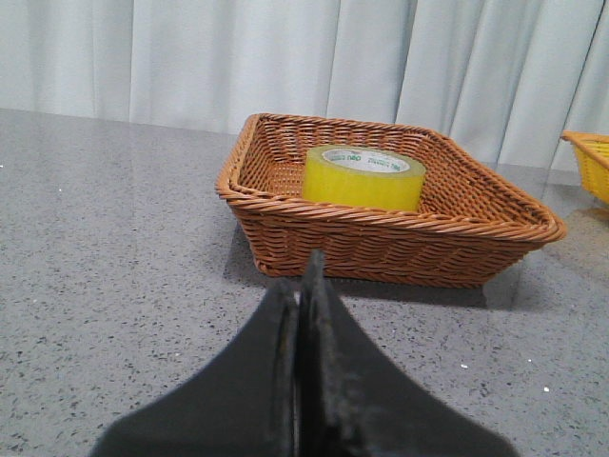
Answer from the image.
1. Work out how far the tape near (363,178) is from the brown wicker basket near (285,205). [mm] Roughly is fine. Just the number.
119
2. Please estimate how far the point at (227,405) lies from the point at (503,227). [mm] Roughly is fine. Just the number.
272
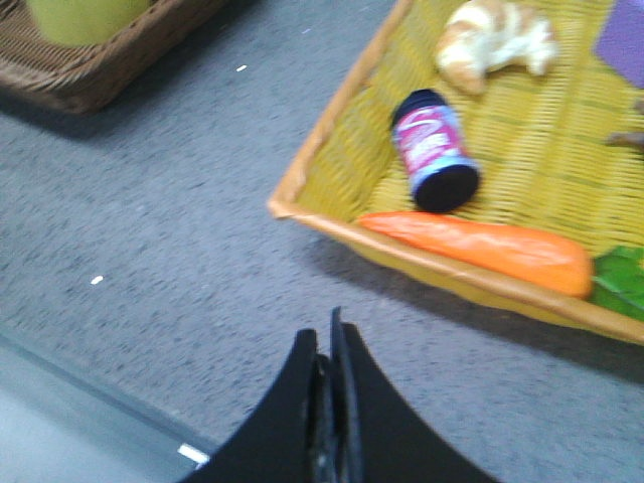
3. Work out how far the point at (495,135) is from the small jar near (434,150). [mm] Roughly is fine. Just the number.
105
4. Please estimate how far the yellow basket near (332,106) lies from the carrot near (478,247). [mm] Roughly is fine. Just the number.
136
